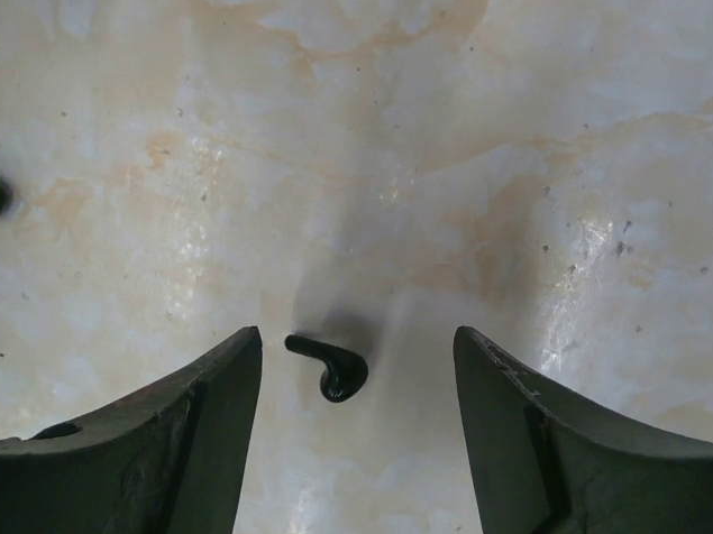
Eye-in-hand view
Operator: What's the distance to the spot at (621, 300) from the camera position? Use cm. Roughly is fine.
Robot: 15
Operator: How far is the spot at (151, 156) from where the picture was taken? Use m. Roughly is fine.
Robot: 0.18
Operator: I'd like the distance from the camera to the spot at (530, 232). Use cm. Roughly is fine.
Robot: 15
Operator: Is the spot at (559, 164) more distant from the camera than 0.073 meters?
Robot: Yes
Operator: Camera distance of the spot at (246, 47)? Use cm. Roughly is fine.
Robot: 16
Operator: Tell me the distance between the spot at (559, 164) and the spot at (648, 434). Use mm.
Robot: 96
